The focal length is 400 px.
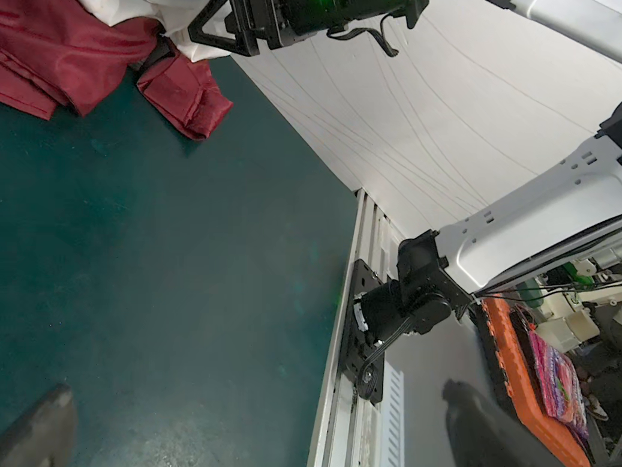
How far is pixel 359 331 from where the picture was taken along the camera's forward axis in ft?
1.84

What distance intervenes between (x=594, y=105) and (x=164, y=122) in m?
0.66

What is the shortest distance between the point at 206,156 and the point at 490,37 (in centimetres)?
47.7

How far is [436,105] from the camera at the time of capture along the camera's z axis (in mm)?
711

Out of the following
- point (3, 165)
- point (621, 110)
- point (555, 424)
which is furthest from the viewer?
point (555, 424)

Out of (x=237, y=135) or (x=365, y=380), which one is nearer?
(x=365, y=380)

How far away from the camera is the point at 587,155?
0.42 m

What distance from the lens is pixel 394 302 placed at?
0.55 m

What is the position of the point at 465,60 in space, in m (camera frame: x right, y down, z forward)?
(0.246, -0.265, 0.664)

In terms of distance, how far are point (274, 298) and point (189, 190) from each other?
0.15 meters

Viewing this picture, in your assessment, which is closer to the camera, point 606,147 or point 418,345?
point 606,147

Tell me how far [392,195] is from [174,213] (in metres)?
0.52

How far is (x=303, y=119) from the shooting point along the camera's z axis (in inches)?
29.98

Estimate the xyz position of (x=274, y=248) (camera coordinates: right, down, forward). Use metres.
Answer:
(-0.050, 0.016, 0.521)

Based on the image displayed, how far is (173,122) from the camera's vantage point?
47.2cm

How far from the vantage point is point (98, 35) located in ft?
1.14

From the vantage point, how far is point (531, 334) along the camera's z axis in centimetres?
86.9

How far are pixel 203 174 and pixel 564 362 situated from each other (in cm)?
77.1

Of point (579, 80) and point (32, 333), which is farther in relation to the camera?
point (579, 80)

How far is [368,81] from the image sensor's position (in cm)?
70.8

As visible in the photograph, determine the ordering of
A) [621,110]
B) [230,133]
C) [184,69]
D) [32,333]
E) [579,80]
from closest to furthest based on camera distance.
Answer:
1. [32,333]
2. [621,110]
3. [184,69]
4. [230,133]
5. [579,80]

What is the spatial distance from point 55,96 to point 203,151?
192mm

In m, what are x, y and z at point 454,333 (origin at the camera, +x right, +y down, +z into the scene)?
(0.267, 0.171, 0.838)
